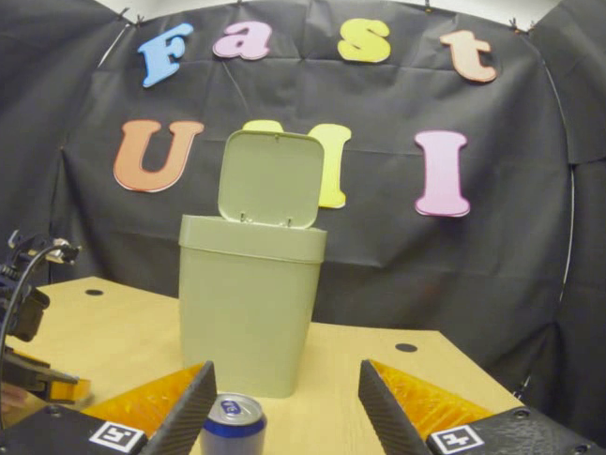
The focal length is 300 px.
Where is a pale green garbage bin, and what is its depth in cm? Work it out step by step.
Position in the image: (249, 248)
Opposite edges: (181, 251), (318, 271)
Span in the image = sqrt((318 - 181)^2 + (271 - 251)^2) = 138 px
Physical span: about 18.6 cm
Distance from the camera = focal length * physical span / span in the image = 300 * 18.6 / 138 = 40.4 cm
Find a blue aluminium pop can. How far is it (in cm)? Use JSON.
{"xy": [234, 429], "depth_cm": 19.4}
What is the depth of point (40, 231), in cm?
82.4
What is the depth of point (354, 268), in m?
0.85
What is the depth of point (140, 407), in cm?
8.9
